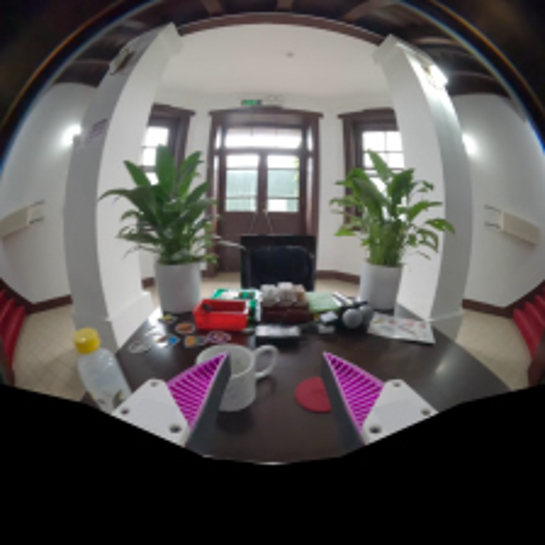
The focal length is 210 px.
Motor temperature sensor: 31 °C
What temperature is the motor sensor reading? The motor temperature sensor reads 31 °C.
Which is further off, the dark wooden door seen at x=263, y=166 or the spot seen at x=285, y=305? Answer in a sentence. The dark wooden door is the farther one.
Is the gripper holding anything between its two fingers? No, it doesn't appear to be holding anything
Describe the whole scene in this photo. A gripper with purple ribbed fingers reaches over a dark table in a white-walled room. The table has a mug, a bottle, a red tray and various small items on it. Behind it are two leafy plants in white pots, a dark chair and a wooden door with glass panes.
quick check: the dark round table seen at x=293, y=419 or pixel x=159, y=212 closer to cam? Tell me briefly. The dark round table seen at x=293, y=419.
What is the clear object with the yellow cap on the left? A plastic bottle
